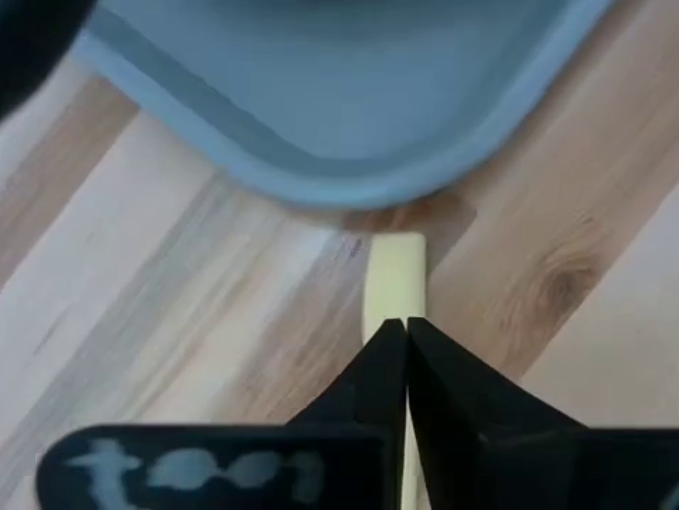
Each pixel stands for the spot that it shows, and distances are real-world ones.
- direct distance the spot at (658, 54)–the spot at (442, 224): 9.3 cm
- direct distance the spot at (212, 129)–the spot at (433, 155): 7.9 cm
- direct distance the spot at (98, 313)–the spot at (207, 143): 7.8 cm
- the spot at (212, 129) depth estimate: 16.6 cm
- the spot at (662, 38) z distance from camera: 14.9 cm
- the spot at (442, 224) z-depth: 15.7 cm
